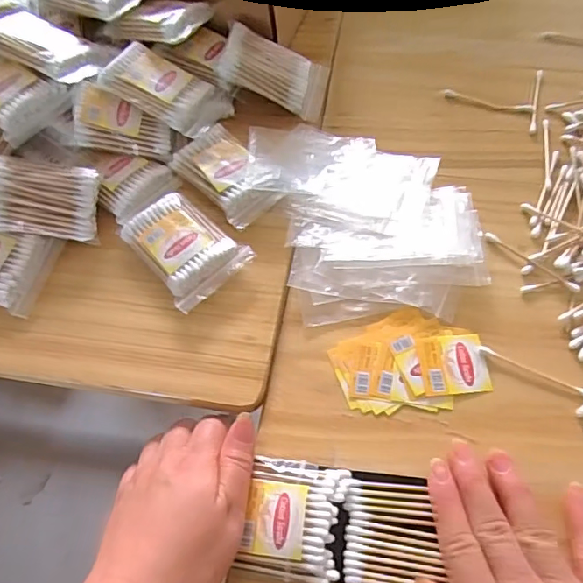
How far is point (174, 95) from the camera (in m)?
0.407
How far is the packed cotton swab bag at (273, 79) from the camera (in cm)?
43.6
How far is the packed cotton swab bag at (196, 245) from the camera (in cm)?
37.6
